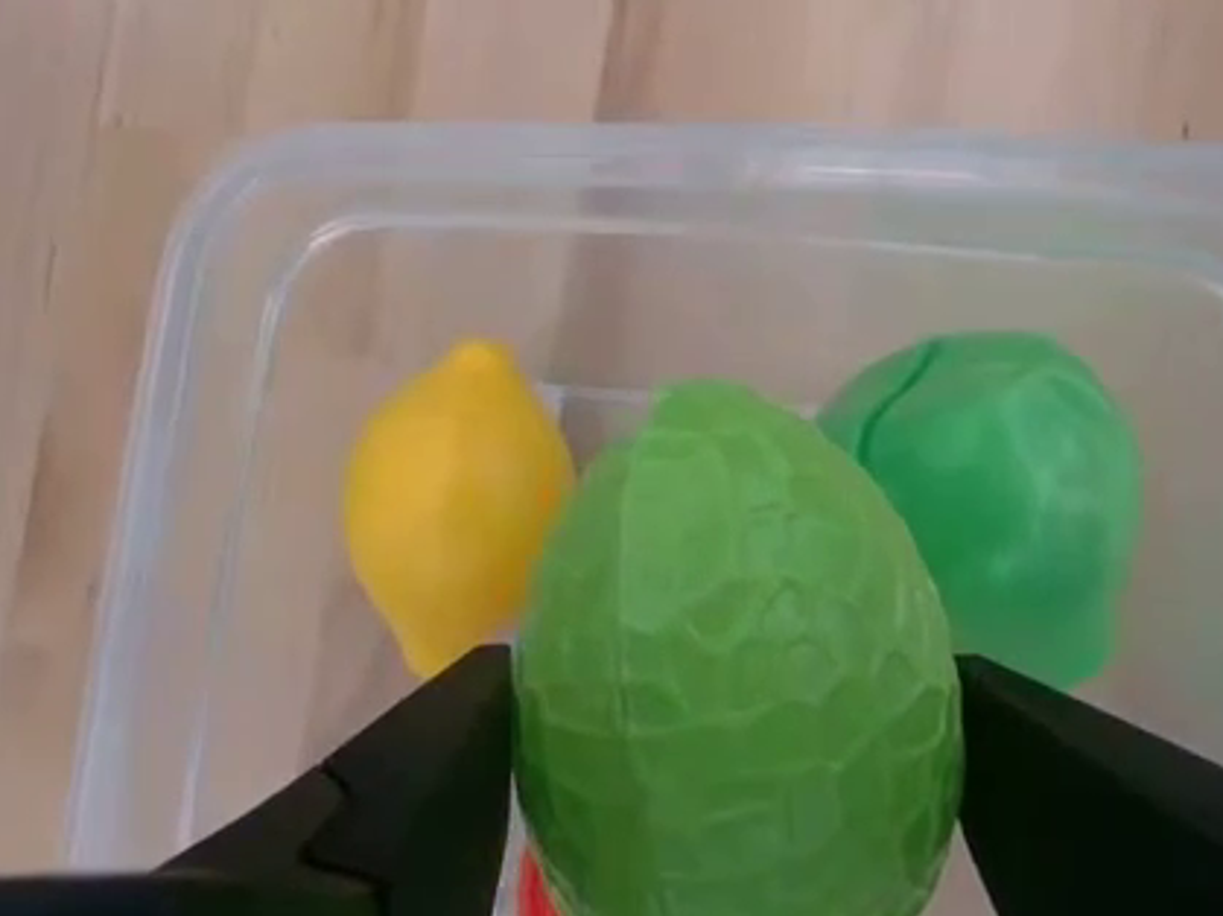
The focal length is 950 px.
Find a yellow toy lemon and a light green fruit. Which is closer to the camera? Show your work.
Yellow toy lemon: at (456, 471), depth ~ 16.0 cm
Light green fruit: at (737, 757), depth ~ 8.4 cm
Depths: 8.4 < 16.0
Answer: light green fruit
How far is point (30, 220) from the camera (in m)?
0.25
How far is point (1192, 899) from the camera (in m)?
0.07
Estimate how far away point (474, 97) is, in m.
0.21
